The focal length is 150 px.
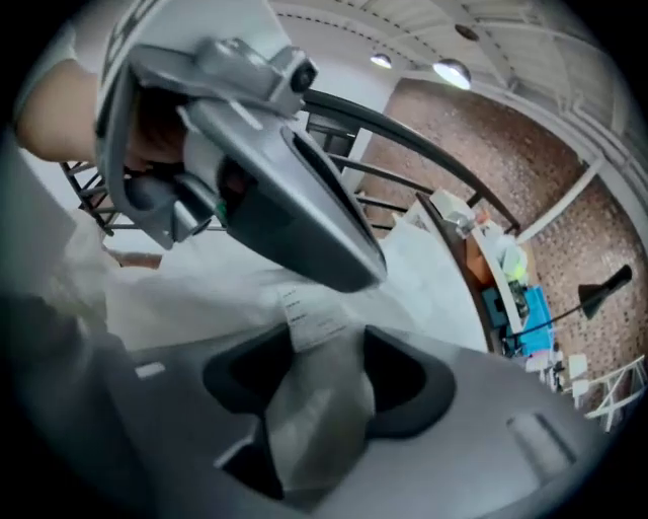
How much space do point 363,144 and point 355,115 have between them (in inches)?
238.59

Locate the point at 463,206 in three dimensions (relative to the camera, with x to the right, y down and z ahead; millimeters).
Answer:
(703, -235, 606)

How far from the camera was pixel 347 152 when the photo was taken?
5406mm

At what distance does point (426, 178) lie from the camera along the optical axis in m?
2.787

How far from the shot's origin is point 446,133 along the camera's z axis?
215.7cm

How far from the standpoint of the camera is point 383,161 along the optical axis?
4236 millimetres

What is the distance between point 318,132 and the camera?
4.697m

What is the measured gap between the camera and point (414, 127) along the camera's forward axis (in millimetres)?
2917

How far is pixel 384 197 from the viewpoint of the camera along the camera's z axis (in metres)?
4.089

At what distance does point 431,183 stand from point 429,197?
9.346ft

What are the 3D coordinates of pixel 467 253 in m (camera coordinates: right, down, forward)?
(0.576, 0.007, 0.489)

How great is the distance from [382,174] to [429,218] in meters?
0.306

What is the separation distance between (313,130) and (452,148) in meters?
4.493

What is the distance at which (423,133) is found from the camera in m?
2.696

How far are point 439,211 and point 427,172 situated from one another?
10.279ft

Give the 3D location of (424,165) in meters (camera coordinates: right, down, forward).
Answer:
(2.221, -1.944, 2.802)

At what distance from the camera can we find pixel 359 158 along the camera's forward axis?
5.564 meters
